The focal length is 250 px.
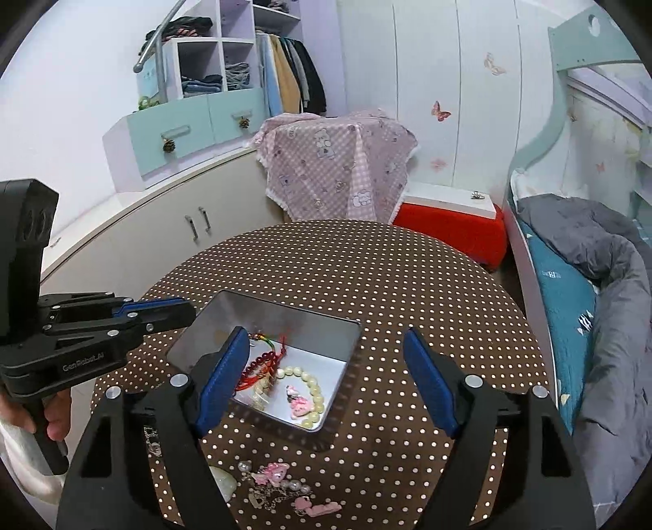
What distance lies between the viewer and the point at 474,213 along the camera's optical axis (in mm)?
1186

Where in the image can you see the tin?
[228,322]

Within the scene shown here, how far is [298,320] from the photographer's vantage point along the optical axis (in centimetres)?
21.4

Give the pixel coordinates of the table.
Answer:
[367, 261]

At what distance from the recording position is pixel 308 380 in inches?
8.33

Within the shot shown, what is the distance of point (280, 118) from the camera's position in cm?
103.8

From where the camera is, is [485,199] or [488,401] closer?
[488,401]

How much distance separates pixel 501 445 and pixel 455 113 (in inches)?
63.00

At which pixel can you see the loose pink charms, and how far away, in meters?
(271, 475), 0.139 meters

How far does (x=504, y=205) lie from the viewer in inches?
50.00

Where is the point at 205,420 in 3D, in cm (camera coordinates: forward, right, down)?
(6.0, -3.7, 4.7)

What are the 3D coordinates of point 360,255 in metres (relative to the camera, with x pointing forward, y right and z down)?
(0.371, 0.053, -0.016)

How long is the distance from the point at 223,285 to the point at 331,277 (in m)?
0.156

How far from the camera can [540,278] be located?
0.673m

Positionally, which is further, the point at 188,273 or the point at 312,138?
the point at 312,138

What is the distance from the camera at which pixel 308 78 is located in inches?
46.14

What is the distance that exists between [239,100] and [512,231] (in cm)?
152.9

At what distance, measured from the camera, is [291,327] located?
22.6cm

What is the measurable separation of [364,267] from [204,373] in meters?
0.291

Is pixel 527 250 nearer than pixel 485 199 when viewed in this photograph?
Yes
